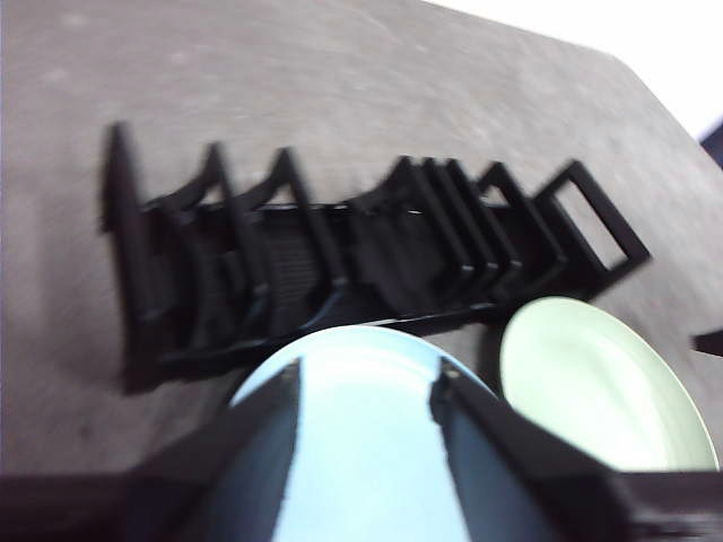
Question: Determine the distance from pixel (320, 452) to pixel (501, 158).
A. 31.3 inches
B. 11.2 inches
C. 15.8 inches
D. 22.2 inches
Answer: C. 15.8 inches

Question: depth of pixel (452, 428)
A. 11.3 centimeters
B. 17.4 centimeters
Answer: A. 11.3 centimeters

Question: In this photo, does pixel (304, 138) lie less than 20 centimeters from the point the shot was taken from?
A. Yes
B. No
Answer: B. No

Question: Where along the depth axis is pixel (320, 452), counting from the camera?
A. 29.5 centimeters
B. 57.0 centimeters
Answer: A. 29.5 centimeters

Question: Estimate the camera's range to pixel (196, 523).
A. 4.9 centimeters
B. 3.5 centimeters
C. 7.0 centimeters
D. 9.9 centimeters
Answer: C. 7.0 centimeters

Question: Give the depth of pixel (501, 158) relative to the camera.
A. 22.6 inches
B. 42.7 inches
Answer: A. 22.6 inches

